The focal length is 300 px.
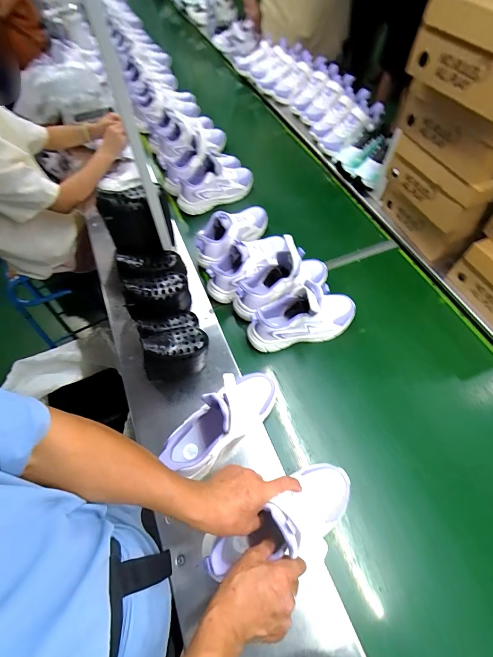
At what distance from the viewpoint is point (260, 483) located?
43.4 cm

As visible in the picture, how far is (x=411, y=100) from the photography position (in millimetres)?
646

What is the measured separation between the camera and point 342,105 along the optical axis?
1024 millimetres

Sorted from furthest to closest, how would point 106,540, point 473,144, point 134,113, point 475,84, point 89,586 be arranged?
point 134,113
point 473,144
point 475,84
point 106,540
point 89,586

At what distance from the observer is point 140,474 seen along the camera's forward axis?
1.140ft

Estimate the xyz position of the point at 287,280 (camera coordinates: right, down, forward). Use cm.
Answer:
(9.3, -10.8, 68.2)

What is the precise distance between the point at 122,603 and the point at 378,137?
1188 millimetres

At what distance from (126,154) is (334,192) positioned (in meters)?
0.717

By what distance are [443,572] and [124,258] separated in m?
0.931

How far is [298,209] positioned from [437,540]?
1.045m

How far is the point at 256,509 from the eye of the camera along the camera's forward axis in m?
0.416

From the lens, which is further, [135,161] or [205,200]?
[135,161]

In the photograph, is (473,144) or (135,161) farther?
(135,161)

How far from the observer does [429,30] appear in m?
0.506

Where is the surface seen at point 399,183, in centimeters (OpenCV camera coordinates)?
(39.6, -37.5, 78.7)

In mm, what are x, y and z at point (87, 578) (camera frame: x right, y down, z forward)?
(-135, 212, 257)

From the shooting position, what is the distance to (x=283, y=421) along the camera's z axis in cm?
61.8

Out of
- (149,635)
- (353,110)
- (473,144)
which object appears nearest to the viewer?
(149,635)

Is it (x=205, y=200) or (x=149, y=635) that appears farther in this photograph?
(x=205, y=200)

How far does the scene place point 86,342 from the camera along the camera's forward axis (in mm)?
1201

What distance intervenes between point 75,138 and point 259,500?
4.108 ft

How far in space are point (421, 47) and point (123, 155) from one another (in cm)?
86.9

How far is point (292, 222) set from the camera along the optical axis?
3.871 ft
